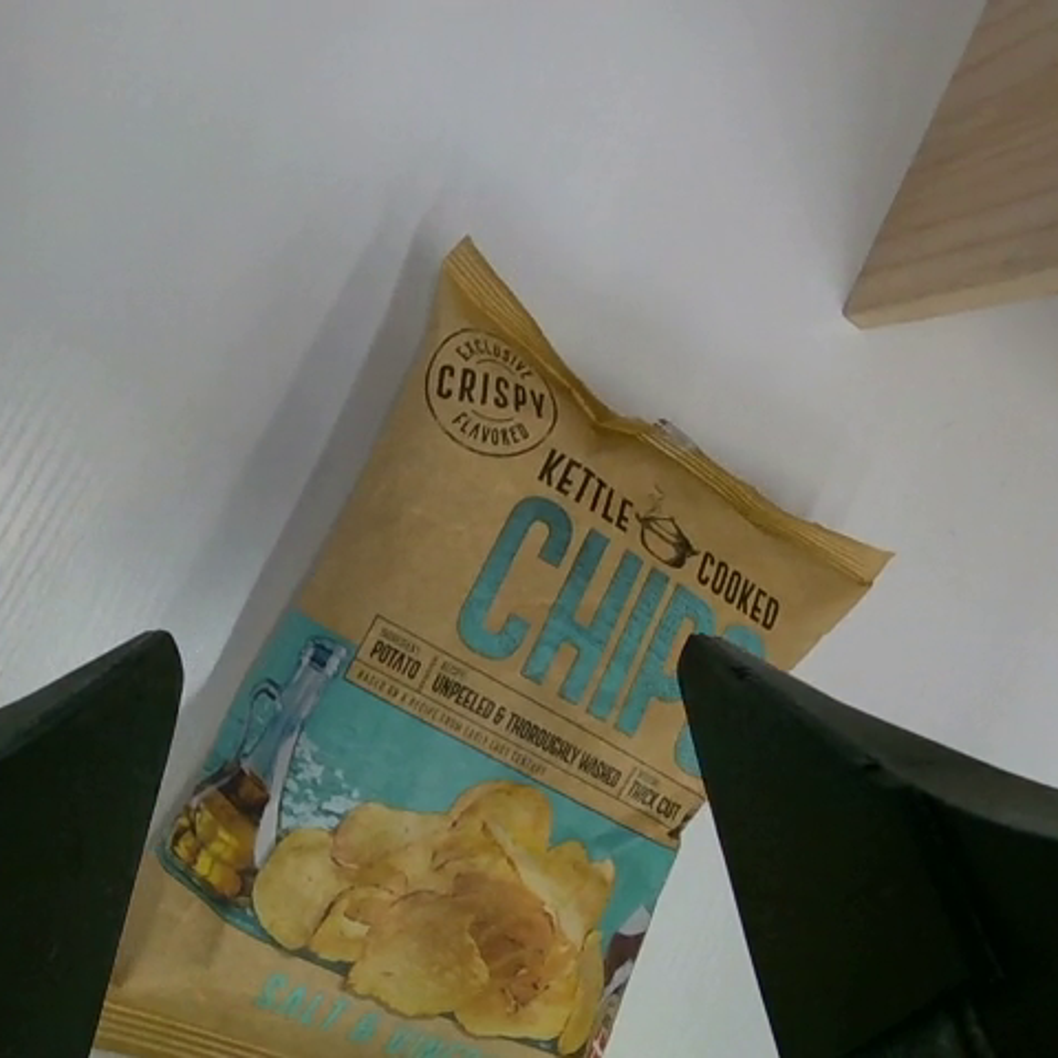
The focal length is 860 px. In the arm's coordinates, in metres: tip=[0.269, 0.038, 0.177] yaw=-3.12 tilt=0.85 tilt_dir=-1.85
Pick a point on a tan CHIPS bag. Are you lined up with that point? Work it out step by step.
Tan CHIPS bag: at (415, 858)
Spot straight below the gripper: (303, 569)
Offset right in the picture ≈ 0.027 m
Offset up in the picture ≈ -0.084 m
Picture right, in the arm's axes = (cos(yaw), sin(yaw)) = (cos(-3.12), sin(-3.12)) = (-1.000, -0.022)
Picture up, in the arm's axes = (-sin(yaw), cos(yaw)) = (0.022, -1.000)
Move = offset right × picture right + offset up × picture up = 0.027 × (-1.000, -0.022) + (-0.084) × (0.022, -1.000) = (-0.029, 0.083) m
Goal = tip + move = (0.269, 0.038) + (-0.029, 0.083) = (0.240, 0.121) m
Length of the move = √((-0.029)² + 0.083²) = 0.088 m
Lined up (within 0.02 m)? 0.088 ≥ 0.02, so no
